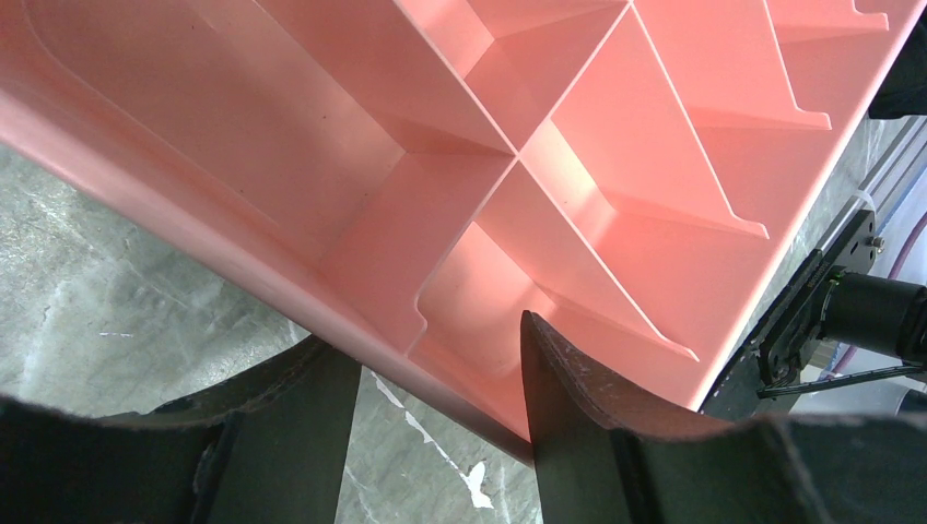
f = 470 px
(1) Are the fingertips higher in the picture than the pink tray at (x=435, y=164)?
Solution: no
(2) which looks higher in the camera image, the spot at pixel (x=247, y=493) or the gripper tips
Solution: the gripper tips
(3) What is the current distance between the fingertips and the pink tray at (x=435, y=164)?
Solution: 0.05 meters
